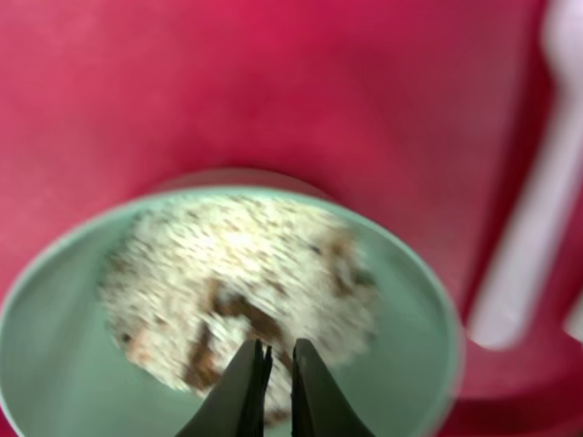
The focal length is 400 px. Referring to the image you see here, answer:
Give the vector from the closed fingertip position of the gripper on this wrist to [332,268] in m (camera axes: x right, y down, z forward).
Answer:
(0.017, -0.017, 0.035)

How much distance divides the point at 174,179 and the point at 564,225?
139mm

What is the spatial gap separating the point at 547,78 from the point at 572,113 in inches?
0.51

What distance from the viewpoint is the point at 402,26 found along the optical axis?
0.11 metres

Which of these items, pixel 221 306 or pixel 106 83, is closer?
pixel 106 83

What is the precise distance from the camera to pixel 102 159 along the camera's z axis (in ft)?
0.39

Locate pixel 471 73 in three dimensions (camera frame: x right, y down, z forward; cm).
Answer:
(5.4, -4.3, 11.8)

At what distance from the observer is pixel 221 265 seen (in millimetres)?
128

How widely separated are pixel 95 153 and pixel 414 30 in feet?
0.33

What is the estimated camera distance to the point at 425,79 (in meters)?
0.12

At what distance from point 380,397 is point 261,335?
0.04 meters

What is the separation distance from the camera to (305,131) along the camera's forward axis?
0.398ft

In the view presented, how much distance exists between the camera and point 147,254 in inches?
4.93

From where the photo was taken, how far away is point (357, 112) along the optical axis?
0.12 m

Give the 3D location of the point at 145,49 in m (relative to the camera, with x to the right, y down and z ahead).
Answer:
(-0.040, -0.046, 0.107)

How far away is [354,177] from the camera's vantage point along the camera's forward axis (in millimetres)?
130

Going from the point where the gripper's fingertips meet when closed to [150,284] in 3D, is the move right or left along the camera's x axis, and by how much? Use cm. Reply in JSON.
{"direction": "left", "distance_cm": 4.3}

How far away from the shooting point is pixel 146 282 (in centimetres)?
12.8

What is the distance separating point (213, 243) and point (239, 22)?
0.07m

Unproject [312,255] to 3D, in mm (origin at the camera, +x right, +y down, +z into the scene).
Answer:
(7, 12, 128)

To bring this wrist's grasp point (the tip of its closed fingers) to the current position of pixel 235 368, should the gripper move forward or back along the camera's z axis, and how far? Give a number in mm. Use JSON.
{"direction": "back", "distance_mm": 20}

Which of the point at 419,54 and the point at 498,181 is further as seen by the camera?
the point at 498,181

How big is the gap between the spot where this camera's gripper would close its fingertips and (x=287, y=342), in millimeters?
44

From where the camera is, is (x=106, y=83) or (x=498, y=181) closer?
(x=106, y=83)

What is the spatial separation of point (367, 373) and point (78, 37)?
137 millimetres
